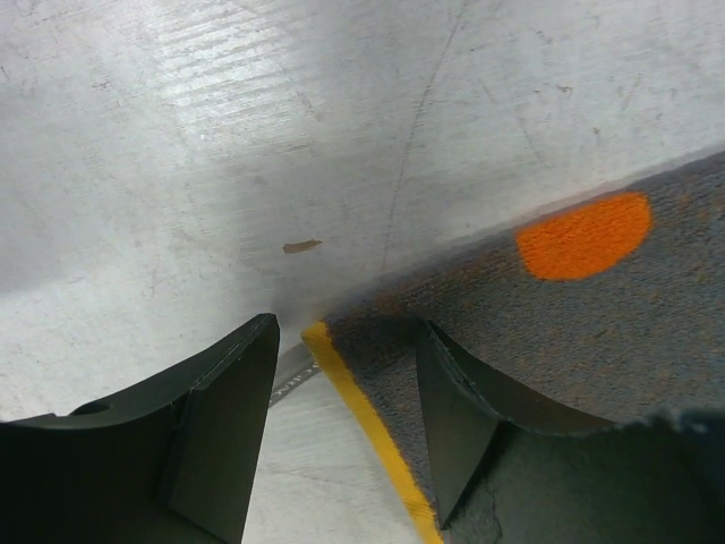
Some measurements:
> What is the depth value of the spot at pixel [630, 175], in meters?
~0.138 m
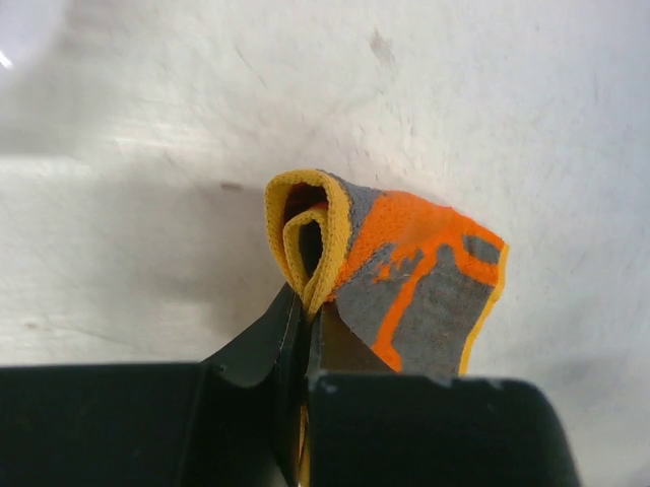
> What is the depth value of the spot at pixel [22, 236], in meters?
~0.191 m
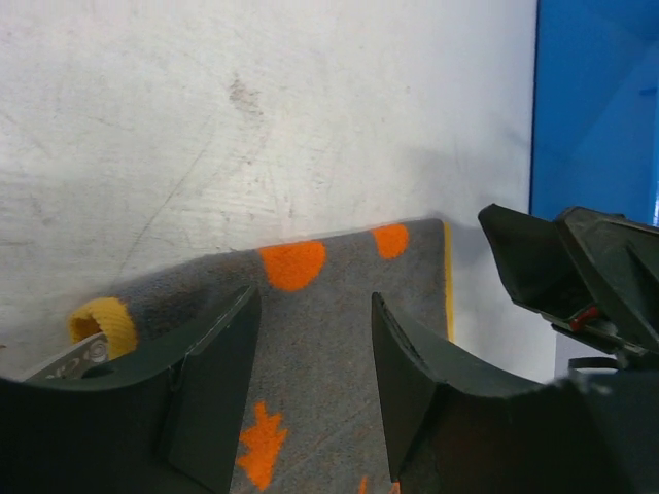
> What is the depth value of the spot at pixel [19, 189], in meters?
~0.118 m
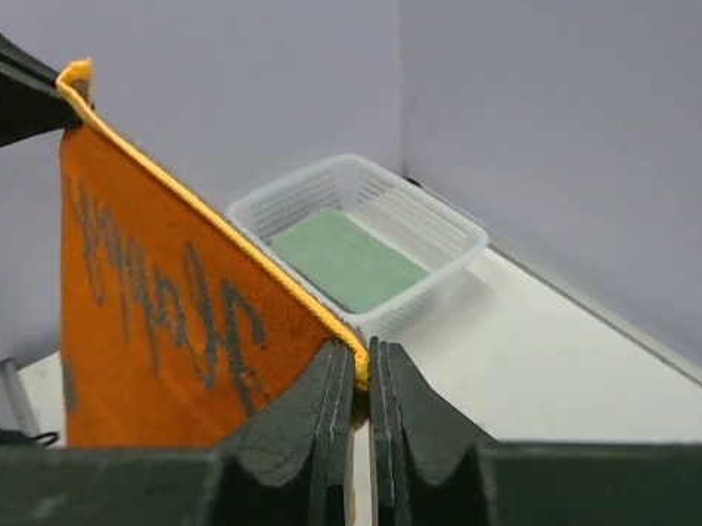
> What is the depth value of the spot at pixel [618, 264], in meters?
~0.796 m
